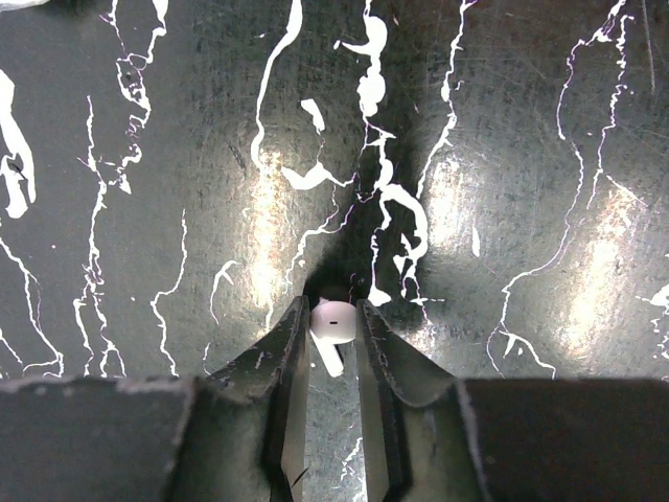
Is the spot at pixel x=277, y=38 more distant from the camera than 55 millimetres? Answer yes or no.
yes
Estimate depth: the spot at pixel x=408, y=291. Roughly is fine. Don't use digits.
one hundred forty-nine millimetres
Which sits closer to the camera, the spot at pixel x=193, y=290 or the spot at pixel x=206, y=60, in this frame?
the spot at pixel x=206, y=60
Please compute the straight-line distance between the spot at pixel x=437, y=283 and the spot at pixel x=321, y=137. Roughly is fine. Don't use digits.
sixty-five millimetres
At what distance from the camera does the spot at pixel x=321, y=137 appear? Roughly is fine. Don't use digits.
one hundred thirty-five millimetres
Next, the distance between the spot at pixel x=193, y=290 and the spot at pixel x=205, y=211. Roughly is fine. Don't use digits.
thirty-two millimetres
